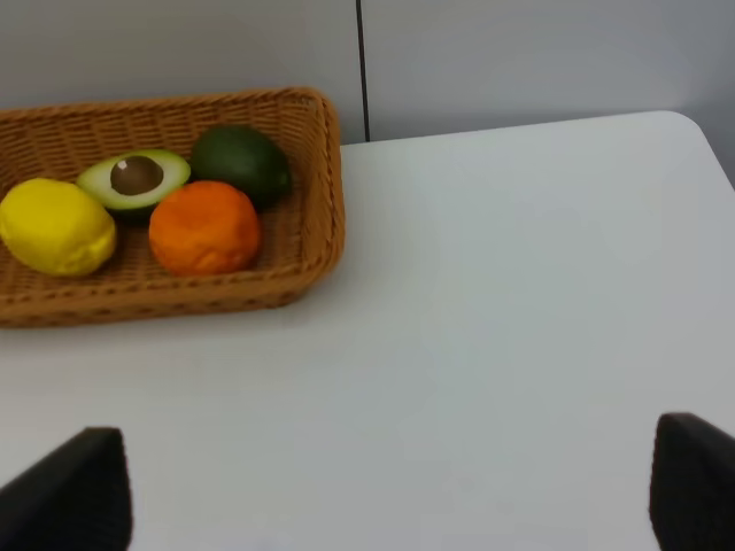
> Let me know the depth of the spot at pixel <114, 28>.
52.0cm
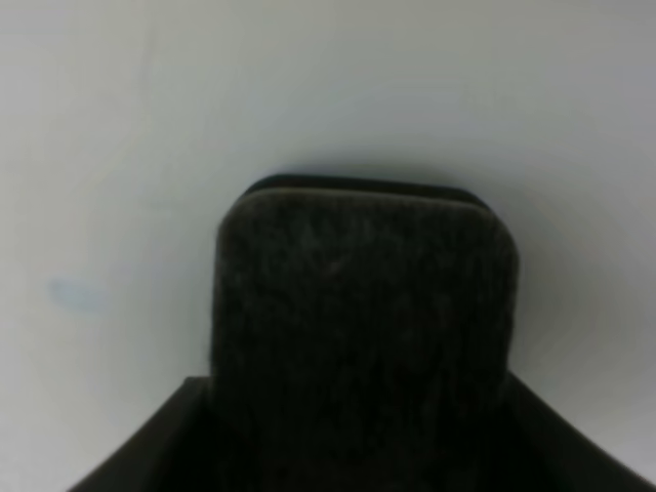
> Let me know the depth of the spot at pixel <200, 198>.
13.2cm
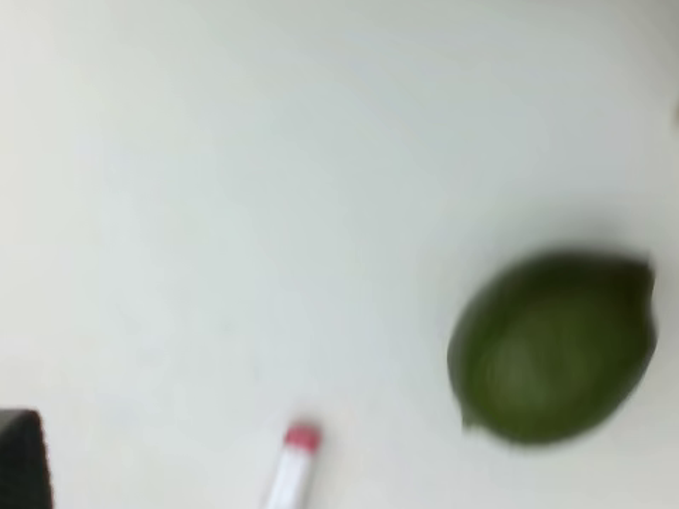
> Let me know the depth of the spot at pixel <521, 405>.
27.2cm
